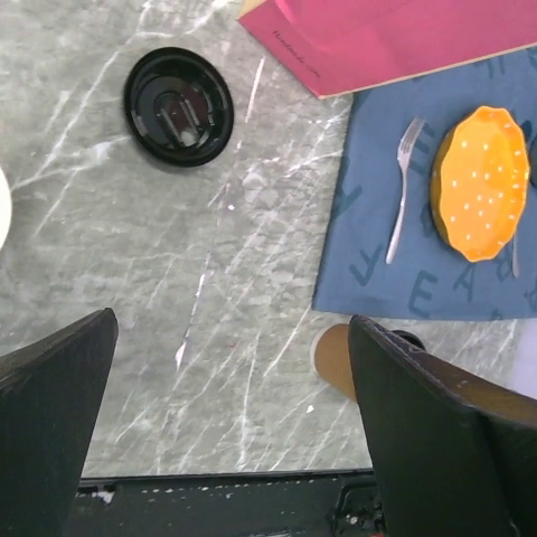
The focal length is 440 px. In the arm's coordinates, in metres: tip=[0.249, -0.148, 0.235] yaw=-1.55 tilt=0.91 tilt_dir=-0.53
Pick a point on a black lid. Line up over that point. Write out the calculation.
Black lid: pixel (178, 106)
Where the gripper would land: (78, 257)
Offset right in the picture ≈ 0.079 m
Offset up in the picture ≈ 0.119 m
Picture right, in the arm's axes = (cos(yaw), sin(yaw)) = (cos(-1.55), sin(-1.55)) = (0.021, -1.000)
Picture up, in the arm's axes = (-sin(yaw), cos(yaw)) = (1.000, 0.021)
Move = offset right × picture right + offset up × picture up = 0.079 × (0.021, -1.000) + 0.119 × (1.000, 0.021) = (0.121, -0.077) m
Goal = tip + move = (0.249, -0.148) + (0.121, -0.077) = (0.370, -0.225) m
Distance to move = √(0.121² + (-0.077)²) = 0.143 m
Already lined up (within 0.02 m)? 0.143 ≥ 0.02, so no
